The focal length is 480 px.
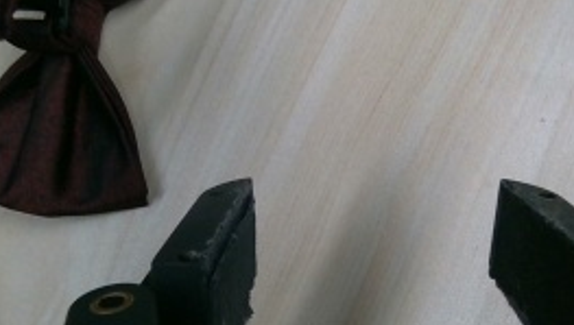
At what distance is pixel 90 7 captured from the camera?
6.10 inches

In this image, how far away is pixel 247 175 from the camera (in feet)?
0.516

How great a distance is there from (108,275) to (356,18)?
0.118m

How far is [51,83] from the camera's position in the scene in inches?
5.91

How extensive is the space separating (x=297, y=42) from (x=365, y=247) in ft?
0.239

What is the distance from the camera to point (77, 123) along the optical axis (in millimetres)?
155

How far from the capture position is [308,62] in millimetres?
162

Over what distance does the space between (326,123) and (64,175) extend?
0.083 m

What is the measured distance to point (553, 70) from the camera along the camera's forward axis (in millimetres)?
155

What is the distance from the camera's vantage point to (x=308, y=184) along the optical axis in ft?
0.508

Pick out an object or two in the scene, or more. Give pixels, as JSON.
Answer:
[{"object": "dark maroon bow tie", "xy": [51, 110]}]

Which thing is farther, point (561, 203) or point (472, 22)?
point (472, 22)

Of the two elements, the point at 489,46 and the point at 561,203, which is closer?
the point at 561,203

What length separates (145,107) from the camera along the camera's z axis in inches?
6.47

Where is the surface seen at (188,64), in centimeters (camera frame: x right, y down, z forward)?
(-3.3, -3.3, 16.6)

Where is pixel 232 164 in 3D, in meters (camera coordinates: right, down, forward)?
(-0.017, 0.001, 0.158)

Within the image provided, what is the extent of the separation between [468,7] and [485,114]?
1.51 inches
